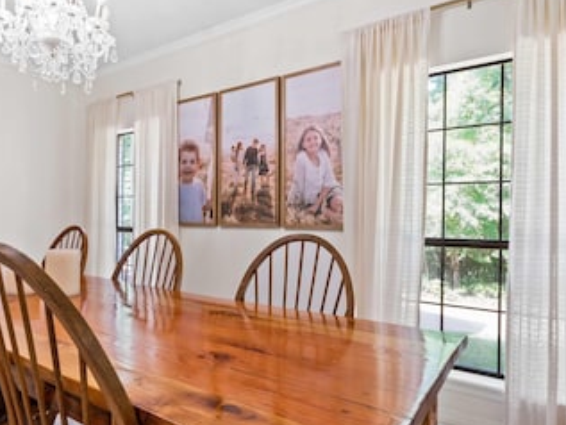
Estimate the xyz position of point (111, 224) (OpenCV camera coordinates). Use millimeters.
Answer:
(-1712, 117, 3976)

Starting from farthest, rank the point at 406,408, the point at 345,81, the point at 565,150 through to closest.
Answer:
the point at 345,81, the point at 565,150, the point at 406,408

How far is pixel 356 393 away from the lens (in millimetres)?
888

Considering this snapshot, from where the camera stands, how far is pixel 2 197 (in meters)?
3.64

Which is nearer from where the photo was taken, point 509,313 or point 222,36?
point 509,313

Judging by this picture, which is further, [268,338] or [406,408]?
[268,338]

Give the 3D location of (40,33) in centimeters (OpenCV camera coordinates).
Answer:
(-109, -80, 180)

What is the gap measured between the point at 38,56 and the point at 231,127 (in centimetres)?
157

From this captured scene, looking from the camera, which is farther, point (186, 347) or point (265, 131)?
point (265, 131)

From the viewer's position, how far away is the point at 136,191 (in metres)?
3.70

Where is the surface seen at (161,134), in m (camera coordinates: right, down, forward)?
(-1.08, -0.66, 3.61)

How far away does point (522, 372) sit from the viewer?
7.45 feet

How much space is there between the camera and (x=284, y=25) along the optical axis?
3.17 m

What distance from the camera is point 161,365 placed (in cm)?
97

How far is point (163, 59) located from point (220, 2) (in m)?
0.93

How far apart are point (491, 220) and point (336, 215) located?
32.6 inches

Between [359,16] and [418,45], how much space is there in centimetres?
48

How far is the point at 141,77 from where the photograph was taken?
3902 millimetres

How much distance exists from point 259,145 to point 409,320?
5.06 feet

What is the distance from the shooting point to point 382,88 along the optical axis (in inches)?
106

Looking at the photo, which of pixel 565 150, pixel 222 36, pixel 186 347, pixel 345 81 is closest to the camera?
pixel 186 347

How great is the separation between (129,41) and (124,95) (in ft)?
1.66

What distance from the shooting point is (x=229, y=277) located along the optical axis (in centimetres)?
327
